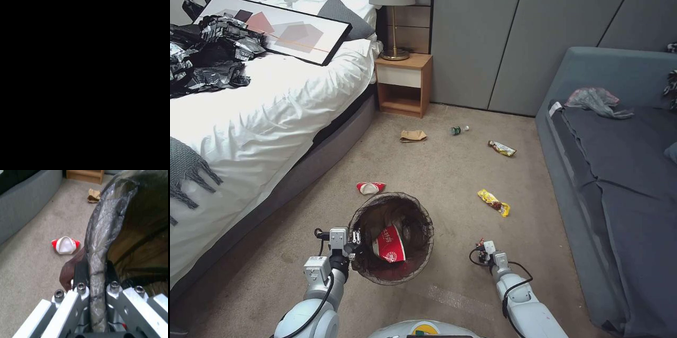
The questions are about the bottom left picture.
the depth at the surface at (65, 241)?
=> 587 millimeters or so.
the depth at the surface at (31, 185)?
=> 708 millimeters or so.
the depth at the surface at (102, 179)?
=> 1320 millimeters or so.
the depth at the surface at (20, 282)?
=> 497 millimeters or so.
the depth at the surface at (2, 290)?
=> 467 millimeters or so.
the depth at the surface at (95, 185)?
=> 1242 millimeters or so.
